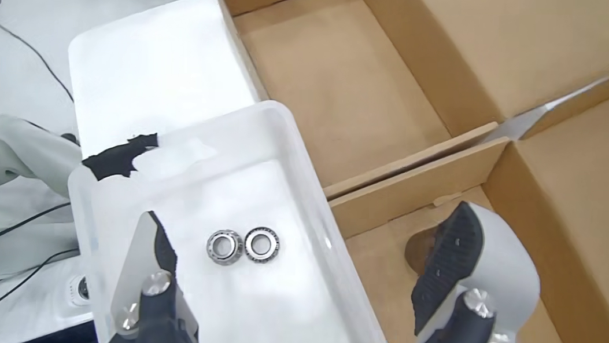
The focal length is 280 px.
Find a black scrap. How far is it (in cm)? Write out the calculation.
Position in the image: (119, 156)
Edge pixels: (93, 173), (158, 145)
Size in pixels = √((158 − 93)² + (173 − 145)²) = 71 px
Real size ≈ 6.1 cm
Distance from the camera = focal length × real size / size in pixels = 280 × 6.1 / 71 = 24.1 cm
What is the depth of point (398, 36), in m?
0.357
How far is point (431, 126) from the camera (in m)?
0.336
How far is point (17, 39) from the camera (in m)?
1.088
